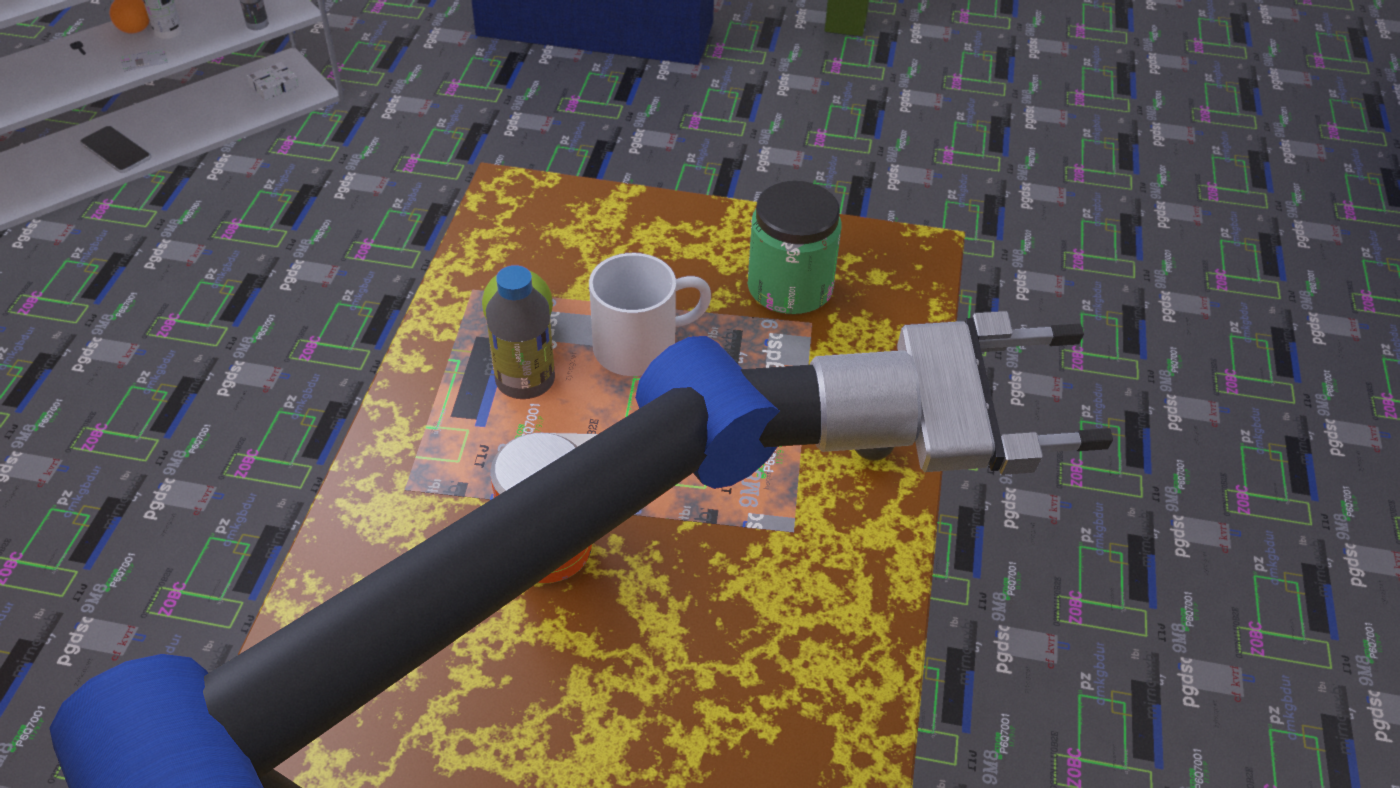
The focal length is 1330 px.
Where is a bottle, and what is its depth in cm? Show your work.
Location: (520, 336)
Edges: (489, 336), (550, 328)
Size in the image = √((550 - 489)² + (336 - 328)²) = 62 px
Actual size ≈ 5.3 cm
Distance = focal length × actual size / size in the image = 1330 × 5.3 / 62 = 113.7 cm
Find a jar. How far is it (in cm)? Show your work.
Location: (794, 247)
Edges: (785, 312), (802, 181)
Size in the image = √((802 - 785)² + (312 - 181)²) = 132 px
Actual size ≈ 12.5 cm
Distance = focal length × actual size / size in the image = 1330 × 12.5 / 132 = 125.9 cm
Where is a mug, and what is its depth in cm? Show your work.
Location: (641, 329)
Edges: (593, 348), (670, 268)
Size in the image = √((670 - 593)² + (348 - 268)²) = 111 px
Actual size ≈ 10.2 cm
Distance = focal length × actual size / size in the image = 1330 × 10.2 / 111 = 122.2 cm
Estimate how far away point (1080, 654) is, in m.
2.059
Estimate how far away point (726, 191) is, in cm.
278.8
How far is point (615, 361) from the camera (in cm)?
122.9
